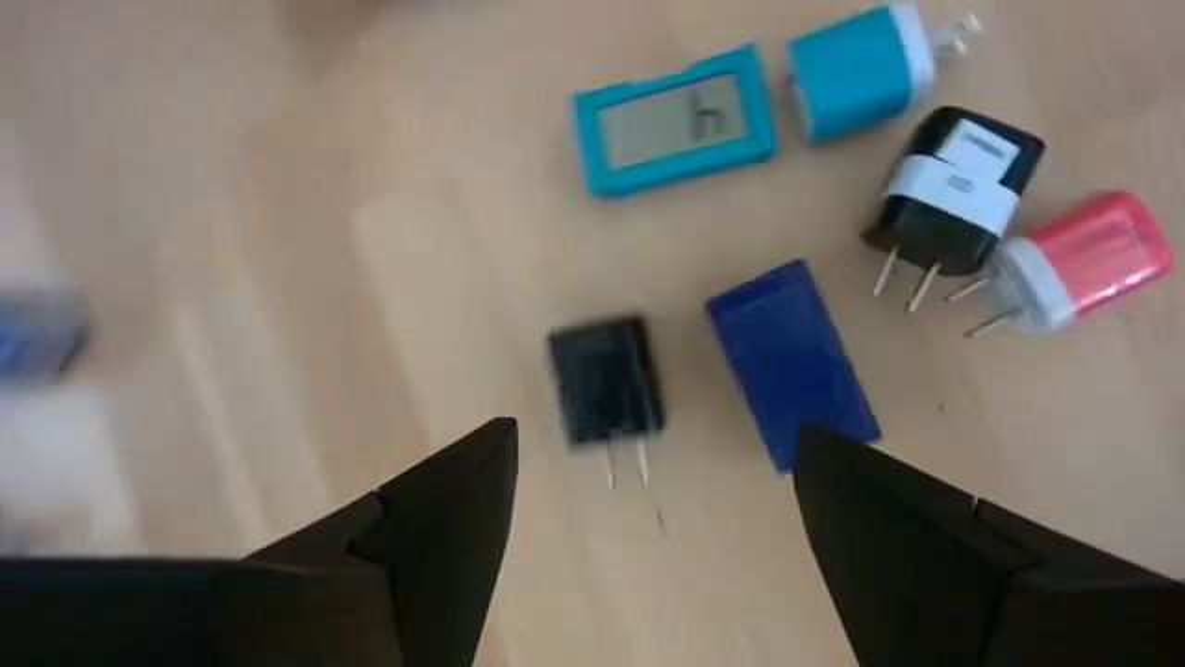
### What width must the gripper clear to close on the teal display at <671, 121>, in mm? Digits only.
34

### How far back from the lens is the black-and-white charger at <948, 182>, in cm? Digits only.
16.4

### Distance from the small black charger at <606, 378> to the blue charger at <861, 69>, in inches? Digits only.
4.6

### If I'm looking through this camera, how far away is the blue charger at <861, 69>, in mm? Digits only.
171

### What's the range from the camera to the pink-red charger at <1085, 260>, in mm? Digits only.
164

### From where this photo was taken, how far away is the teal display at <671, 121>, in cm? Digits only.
19.8

